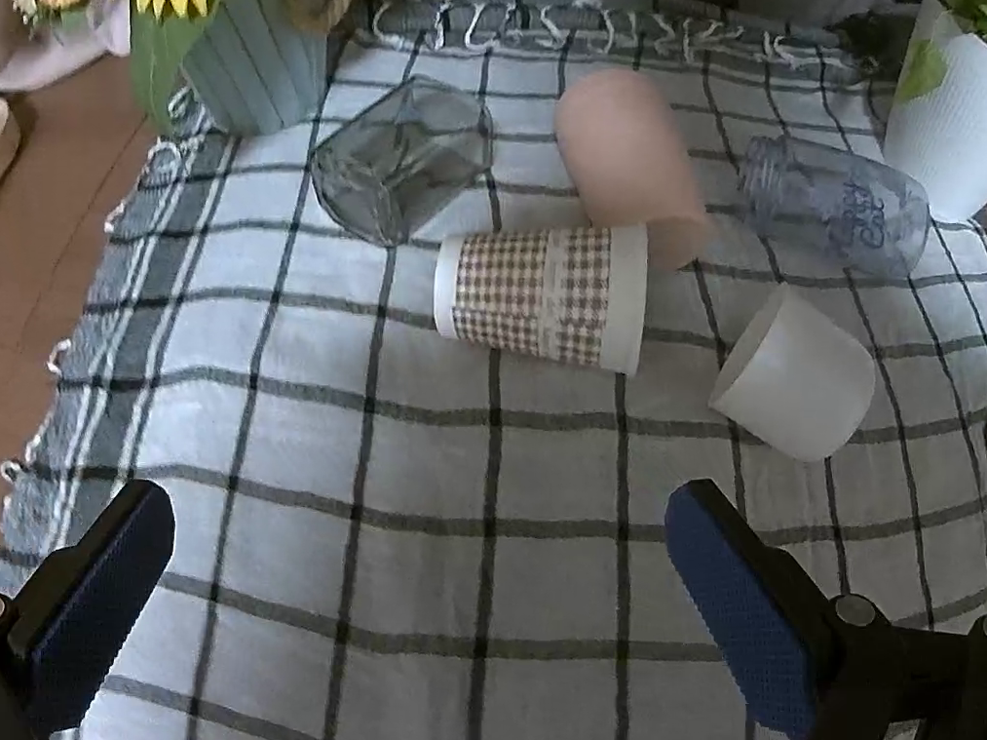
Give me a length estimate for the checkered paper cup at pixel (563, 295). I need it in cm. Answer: I'd say 9.2 centimeters.
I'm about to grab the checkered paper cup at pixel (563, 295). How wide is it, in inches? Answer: It's about 2.2 inches across.
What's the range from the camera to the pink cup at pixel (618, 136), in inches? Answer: 11.8 inches or so.
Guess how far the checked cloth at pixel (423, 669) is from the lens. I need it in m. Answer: Close to 0.212 meters.
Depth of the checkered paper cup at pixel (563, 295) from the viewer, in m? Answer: Maybe 0.247 meters.
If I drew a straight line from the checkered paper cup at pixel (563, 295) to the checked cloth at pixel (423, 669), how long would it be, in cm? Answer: Best guess: 16.6 centimeters.
